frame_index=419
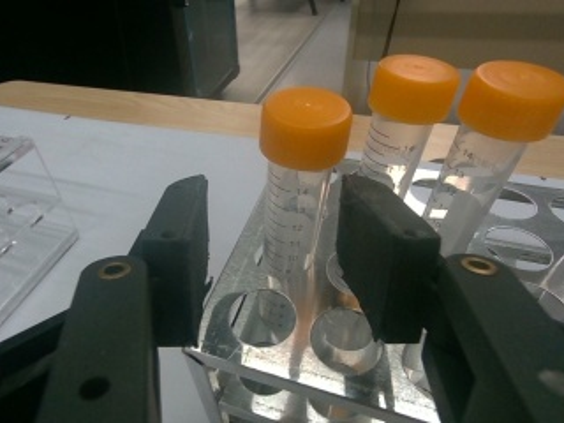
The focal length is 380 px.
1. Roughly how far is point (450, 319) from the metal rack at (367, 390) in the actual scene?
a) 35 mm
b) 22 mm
a
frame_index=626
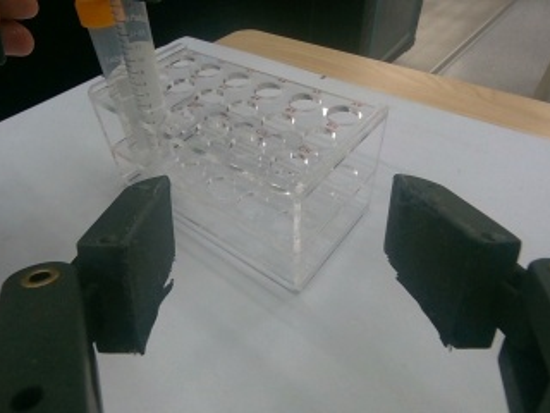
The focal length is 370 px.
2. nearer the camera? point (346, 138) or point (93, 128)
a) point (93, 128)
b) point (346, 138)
b
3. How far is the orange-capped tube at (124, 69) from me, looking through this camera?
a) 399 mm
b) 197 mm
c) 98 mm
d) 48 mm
b
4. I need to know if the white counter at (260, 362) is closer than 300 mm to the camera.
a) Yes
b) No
a
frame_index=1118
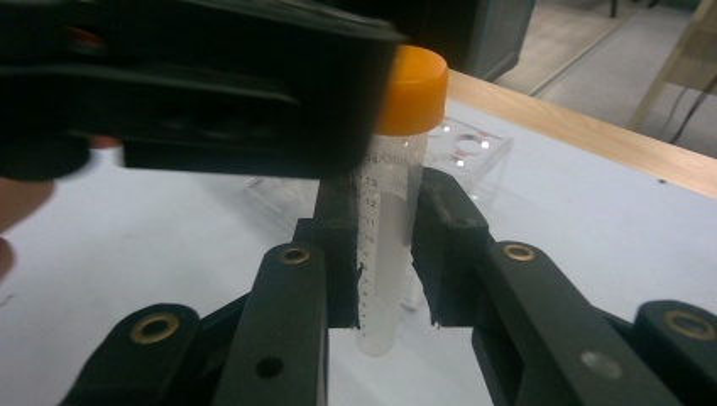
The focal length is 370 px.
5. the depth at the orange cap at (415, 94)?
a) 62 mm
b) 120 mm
a
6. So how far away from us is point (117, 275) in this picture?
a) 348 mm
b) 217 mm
b
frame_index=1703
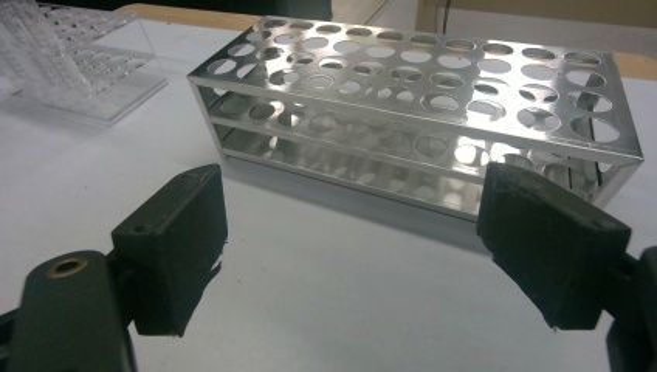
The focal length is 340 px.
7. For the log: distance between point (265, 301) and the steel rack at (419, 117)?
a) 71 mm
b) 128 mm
b
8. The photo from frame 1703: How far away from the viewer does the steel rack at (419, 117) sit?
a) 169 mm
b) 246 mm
a
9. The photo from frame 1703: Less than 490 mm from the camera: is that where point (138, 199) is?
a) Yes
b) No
a
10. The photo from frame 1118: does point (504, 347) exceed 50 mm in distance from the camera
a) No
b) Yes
b
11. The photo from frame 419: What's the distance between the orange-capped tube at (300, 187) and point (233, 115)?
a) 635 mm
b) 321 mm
b
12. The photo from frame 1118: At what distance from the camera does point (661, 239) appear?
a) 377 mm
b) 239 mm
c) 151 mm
b
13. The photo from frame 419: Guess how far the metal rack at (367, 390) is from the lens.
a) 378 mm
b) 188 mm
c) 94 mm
c
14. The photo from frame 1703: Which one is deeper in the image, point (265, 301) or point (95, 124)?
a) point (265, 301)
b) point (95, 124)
b
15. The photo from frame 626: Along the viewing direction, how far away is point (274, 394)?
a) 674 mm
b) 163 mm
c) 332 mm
b
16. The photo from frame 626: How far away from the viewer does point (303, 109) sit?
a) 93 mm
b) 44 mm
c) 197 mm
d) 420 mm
c
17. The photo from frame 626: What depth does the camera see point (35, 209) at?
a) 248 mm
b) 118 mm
a
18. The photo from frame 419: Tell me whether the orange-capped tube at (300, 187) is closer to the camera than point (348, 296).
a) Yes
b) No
a
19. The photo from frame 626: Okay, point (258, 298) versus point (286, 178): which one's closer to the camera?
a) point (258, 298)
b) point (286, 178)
b
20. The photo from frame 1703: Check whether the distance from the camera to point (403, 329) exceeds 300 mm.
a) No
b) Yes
a
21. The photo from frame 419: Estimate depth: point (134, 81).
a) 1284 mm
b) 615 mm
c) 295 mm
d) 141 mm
a
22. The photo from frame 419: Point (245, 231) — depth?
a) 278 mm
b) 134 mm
b
